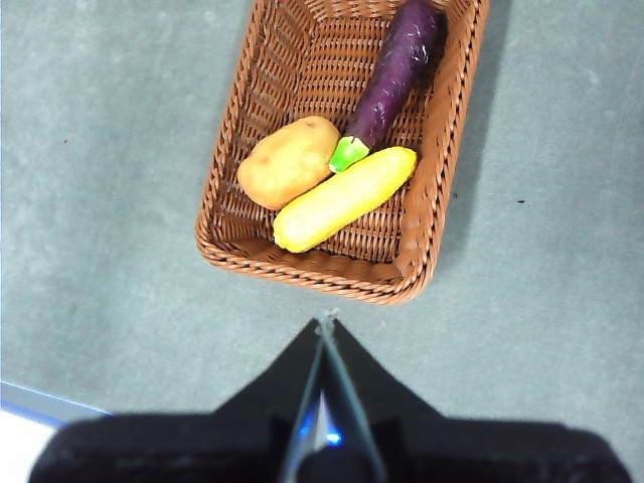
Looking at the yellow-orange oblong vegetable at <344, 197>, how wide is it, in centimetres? 3.9 cm.
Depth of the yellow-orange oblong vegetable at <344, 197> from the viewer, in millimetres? 357 mm.
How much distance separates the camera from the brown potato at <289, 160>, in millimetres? 351 mm.
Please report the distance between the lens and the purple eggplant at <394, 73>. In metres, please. 0.362 m.
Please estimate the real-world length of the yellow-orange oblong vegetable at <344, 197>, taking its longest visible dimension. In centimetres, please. 13.3 cm.
